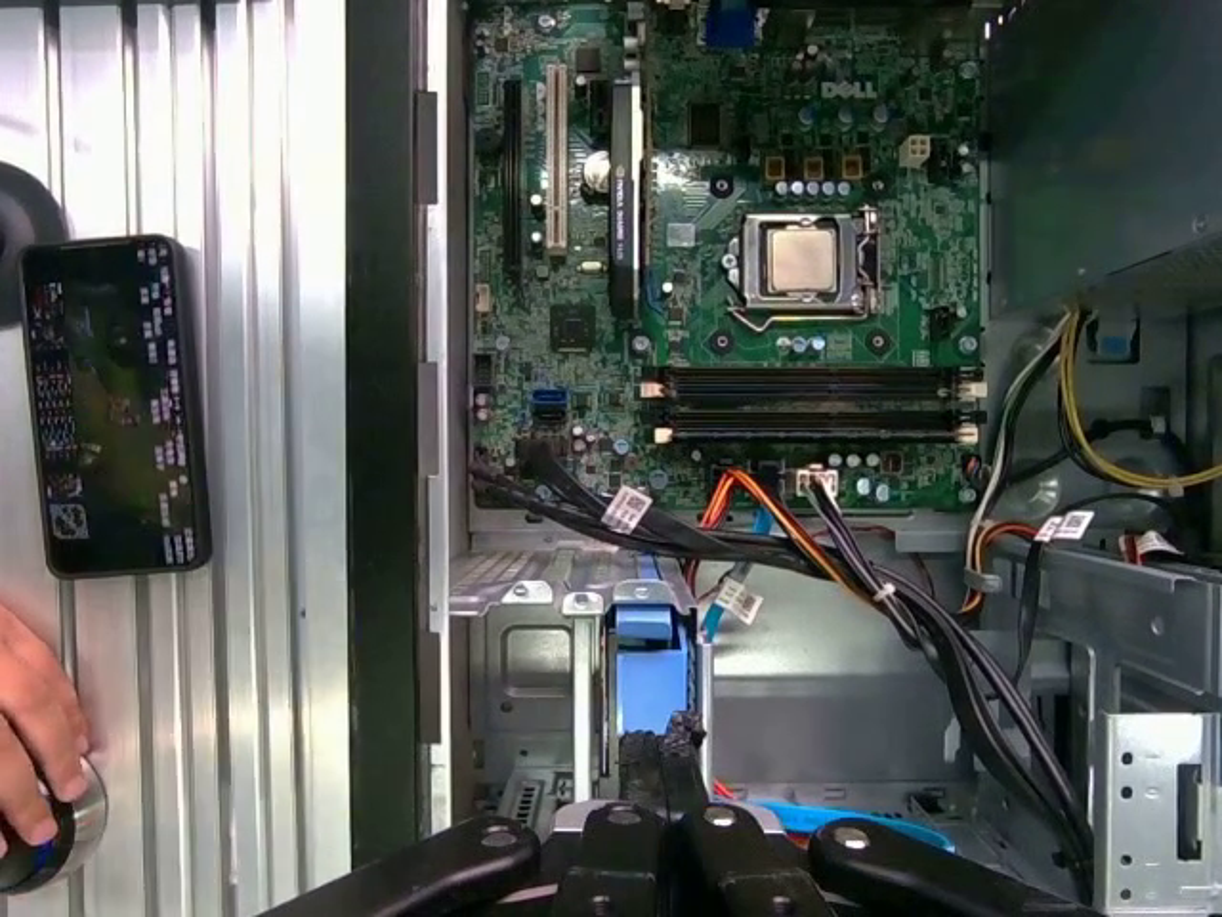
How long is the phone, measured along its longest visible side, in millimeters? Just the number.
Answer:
165
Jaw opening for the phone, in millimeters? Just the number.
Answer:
85
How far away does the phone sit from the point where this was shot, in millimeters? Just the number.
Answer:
368
